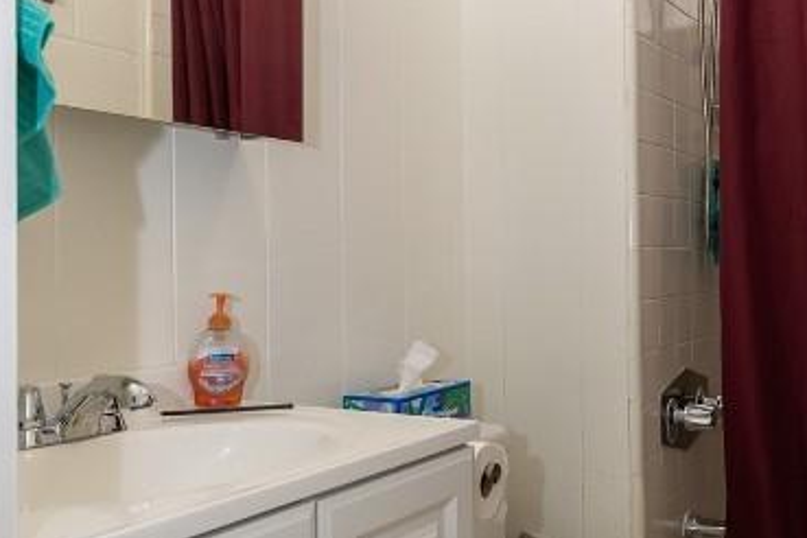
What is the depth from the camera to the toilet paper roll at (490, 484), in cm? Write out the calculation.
Opposite edges: (487, 440), (490, 518)
Actual size across the line of sight ≈ 14.0 cm
Apparent size = √((490 − 487)² + (518 − 440)²) = 78 px
Focal length ≈ 940 px
Depth = focal length × actual size / apparent size = 940 × 14.0 / 78 = 168.7 cm
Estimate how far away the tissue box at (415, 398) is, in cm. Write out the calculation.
Opposite edges: (341, 399), (473, 399)
Actual size across the line of sight ≈ 24.6 cm
Apparent size = 473 − 341 = 132 px
Depth = focal length × actual size / apparent size = 940 × 24.6 / 132 = 175.2 cm
